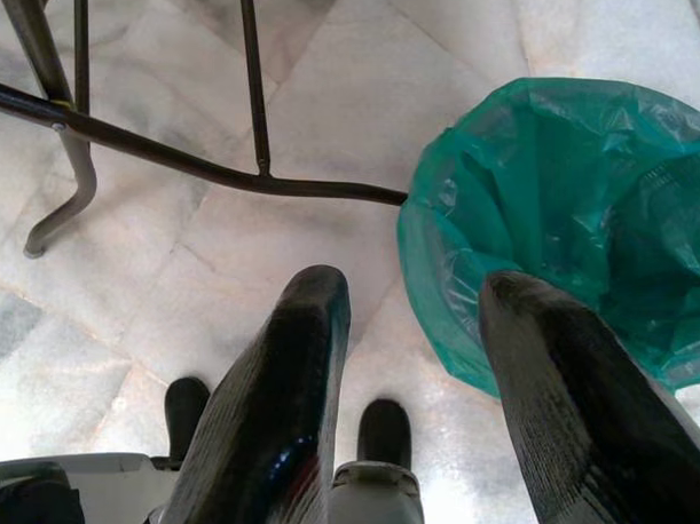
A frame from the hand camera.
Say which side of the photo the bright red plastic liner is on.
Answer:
The liner on the right is green, not red.
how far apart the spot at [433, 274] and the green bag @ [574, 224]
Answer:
0.232 m
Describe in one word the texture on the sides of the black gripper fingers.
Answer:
Ridged
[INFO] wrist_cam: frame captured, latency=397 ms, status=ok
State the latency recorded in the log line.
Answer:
The recorded latency is 397 ms.
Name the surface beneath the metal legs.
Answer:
A pale tiled floor.
